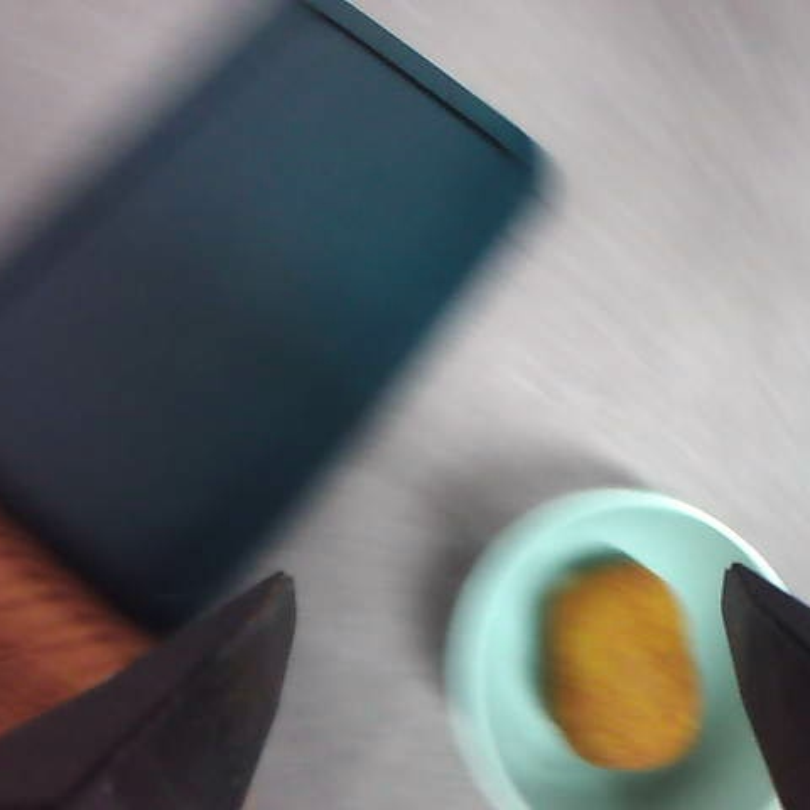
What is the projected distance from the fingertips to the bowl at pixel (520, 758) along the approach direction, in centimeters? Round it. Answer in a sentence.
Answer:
The along-axis distance from the fingertips to the bowl at pixel (520, 758) works out to 13 centimeters.
